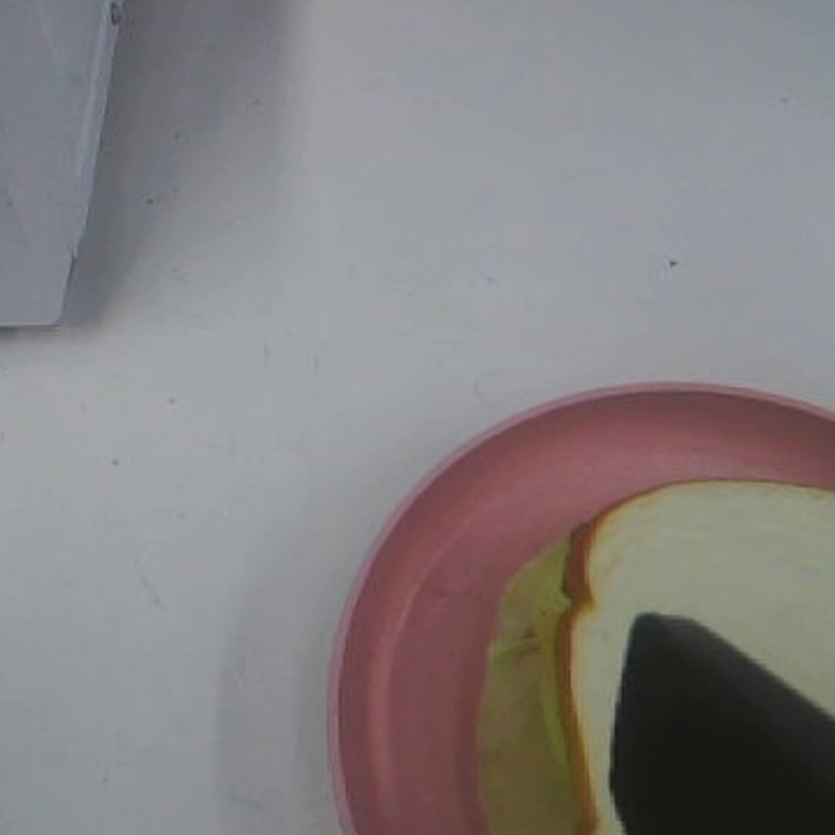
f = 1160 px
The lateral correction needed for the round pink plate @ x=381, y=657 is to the right.
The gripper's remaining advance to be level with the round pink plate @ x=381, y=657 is 19 cm.
